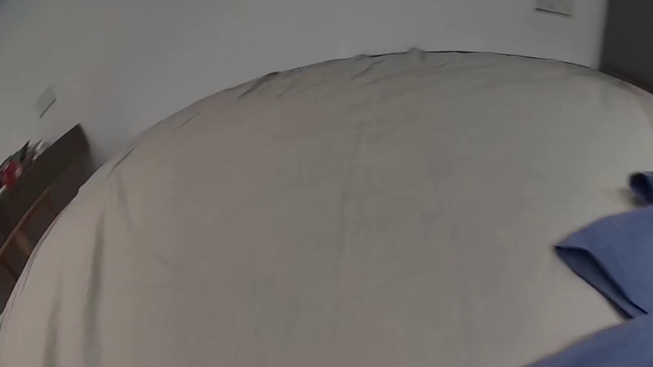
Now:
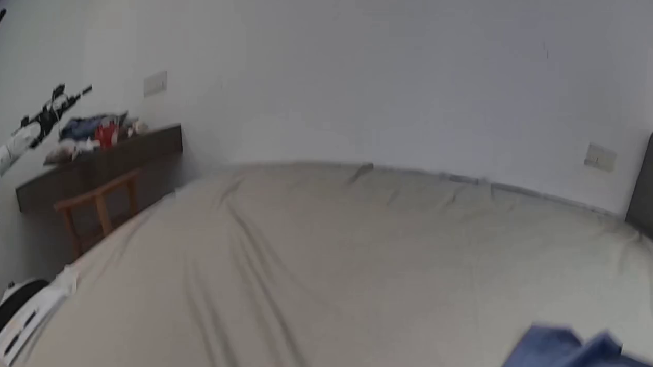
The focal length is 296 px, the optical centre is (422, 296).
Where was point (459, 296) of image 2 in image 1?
[332, 164]
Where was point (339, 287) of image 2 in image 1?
[169, 214]
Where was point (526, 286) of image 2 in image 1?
[456, 127]
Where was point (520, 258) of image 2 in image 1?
[450, 102]
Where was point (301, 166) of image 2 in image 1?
[199, 104]
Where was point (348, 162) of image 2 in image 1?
[250, 81]
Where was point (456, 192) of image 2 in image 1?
[374, 66]
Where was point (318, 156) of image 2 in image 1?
[217, 87]
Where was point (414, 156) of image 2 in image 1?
[322, 47]
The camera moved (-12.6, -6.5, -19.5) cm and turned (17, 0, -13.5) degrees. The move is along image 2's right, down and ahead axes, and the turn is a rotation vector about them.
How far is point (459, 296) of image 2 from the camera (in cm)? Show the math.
Same point in image 1: (332, 164)
Lens distortion: too large to triangulate
Depth ≈ 48.9 cm
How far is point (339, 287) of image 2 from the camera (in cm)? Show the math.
Same point in image 1: (169, 214)
Lens distortion: too large to triangulate
Depth ≈ 46.0 cm
